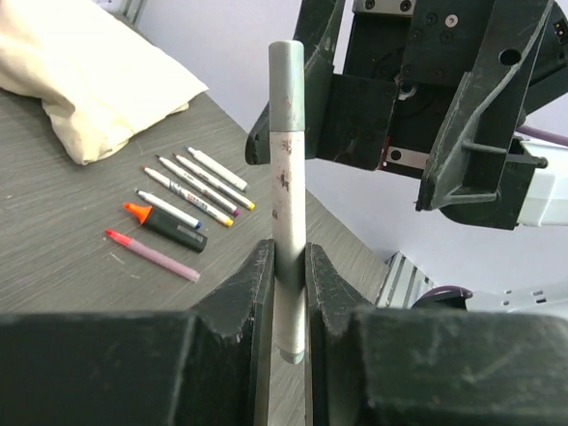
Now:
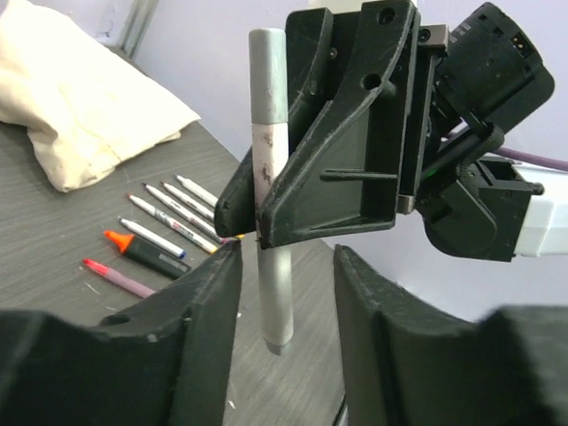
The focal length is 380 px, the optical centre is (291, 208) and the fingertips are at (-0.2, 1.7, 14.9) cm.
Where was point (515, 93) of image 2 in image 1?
[545, 77]
